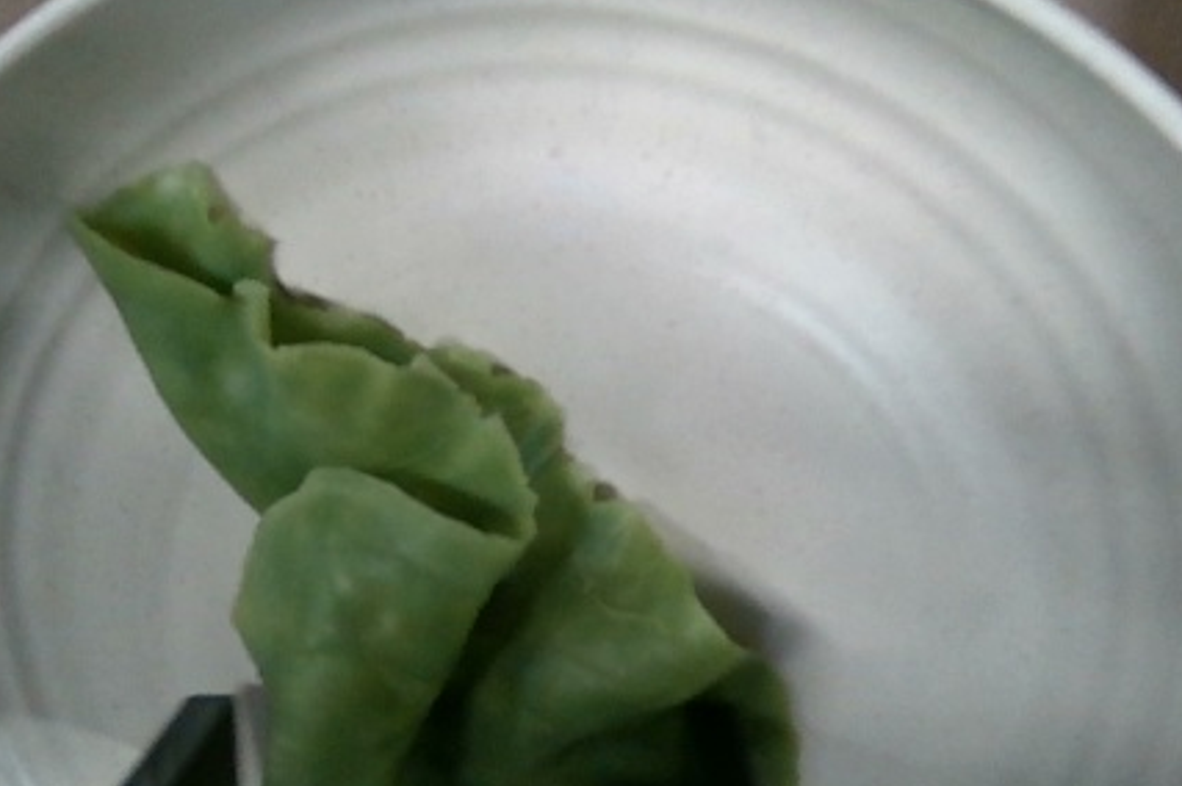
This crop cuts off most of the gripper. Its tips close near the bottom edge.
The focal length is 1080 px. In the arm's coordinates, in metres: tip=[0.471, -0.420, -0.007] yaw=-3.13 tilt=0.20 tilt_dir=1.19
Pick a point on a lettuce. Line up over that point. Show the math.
Lettuce: at (438, 720)
Spot straight below the gripper: (459, 780)
Error right in the image ≈ 0.001 m
Error up in the image ≈ 0.026 m
Image right, in the arm's axes = (cos(yaw), sin(yaw)) = (cos(-3.13), sin(-3.13)) = (-1.000, -0.012)
Image up, in the arm's axes = (-sin(yaw), cos(yaw)) = (0.012, -1.000)
Move = error right × image right + error up × image up = 0.001 × (-1.000, -0.012) + 0.026 × (0.012, -1.000) = (-0.001, -0.026) m
New position = tip + move = (0.471, -0.420) + (-0.001, -0.026) = (0.470, -0.446) m
Length of the move = √((-0.001)² + (-0.026)²) = 0.026 m
Lined up to begin with (within 0.02 m)? 0.026 ≥ 0.02, so no
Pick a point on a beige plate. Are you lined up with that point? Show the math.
Beige plate: at (961, 333)
Spot straight below the gripper: (459, 780)
Error right in the image ≈ 0.064 m
Error up in the image ≈ 0.073 m
Image right, in the arm's axes = (cos(yaw), sin(yaw)) = (cos(-3.13), sin(-3.13)) = (-1.000, -0.012)
Image up, in the arm's axes = (-sin(yaw), cos(yaw)) = (0.012, -1.000)
Move = error right × image right + error up × image up = 0.064 × (-1.000, -0.012) + 0.073 × (0.012, -1.000) = (-0.063, -0.074) m
New position = tip + move = (0.471, -0.420) + (-0.063, -0.074) = (0.408, -0.494) m
Length of the move = √((-0.063)² + (-0.074)²) = 0.097 m
Lined up (within 0.02 m)? 0.097 ≥ 0.02, so no
